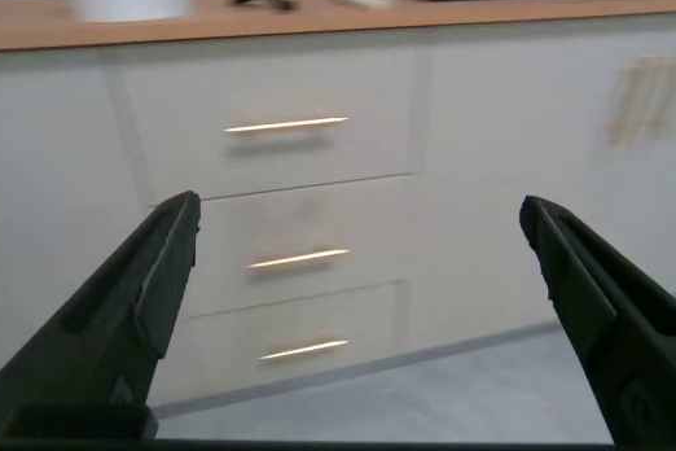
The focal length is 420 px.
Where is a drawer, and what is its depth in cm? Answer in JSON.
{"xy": [206, 87], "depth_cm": 57.3}
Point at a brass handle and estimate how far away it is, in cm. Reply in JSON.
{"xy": [312, 122], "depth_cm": 63.0}
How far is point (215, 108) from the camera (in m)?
0.59
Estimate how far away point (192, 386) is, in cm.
89.9
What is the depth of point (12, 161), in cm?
54.8
